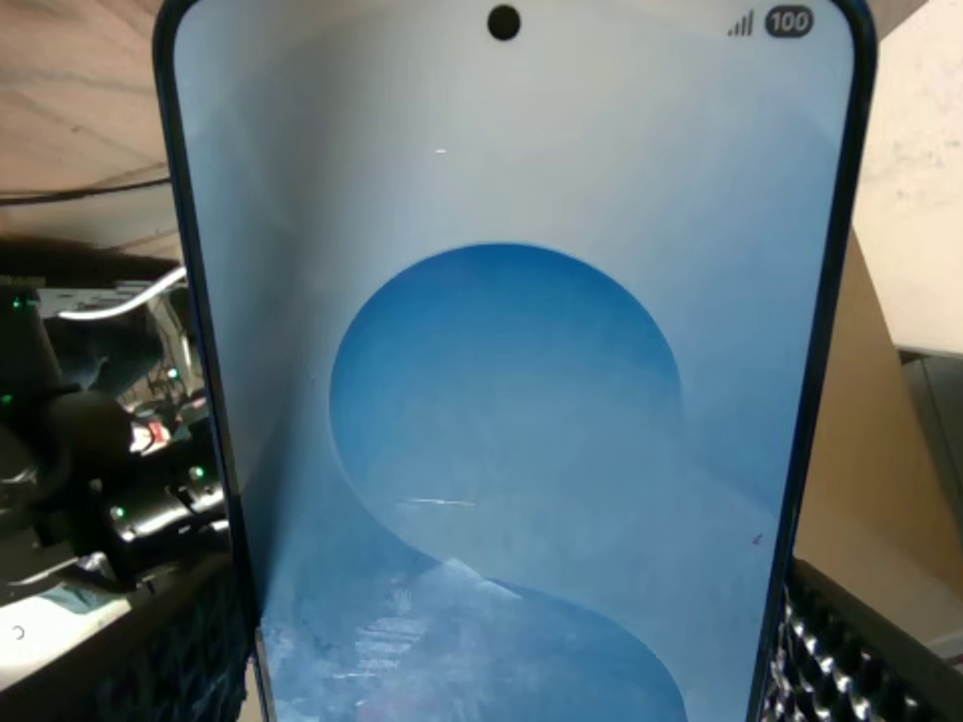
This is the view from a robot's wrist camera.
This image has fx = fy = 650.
the 3d offset from hand to the phone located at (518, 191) in hand frame
Options: 1 mm right, then 57 mm up, then 2 mm forward | 1 mm right, then 57 mm down, then 2 mm forward
1 mm right, then 57 mm up, then 2 mm forward
